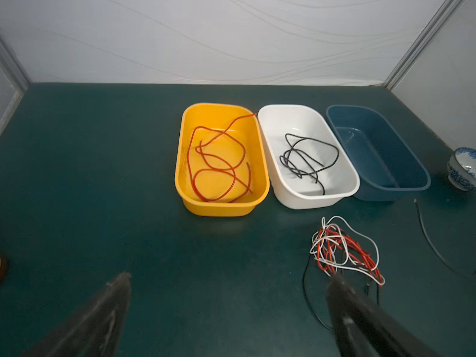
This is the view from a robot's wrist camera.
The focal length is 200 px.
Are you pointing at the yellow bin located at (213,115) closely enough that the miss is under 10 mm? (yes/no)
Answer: no
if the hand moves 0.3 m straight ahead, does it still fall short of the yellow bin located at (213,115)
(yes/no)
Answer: yes
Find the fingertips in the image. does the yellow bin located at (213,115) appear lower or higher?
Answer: higher
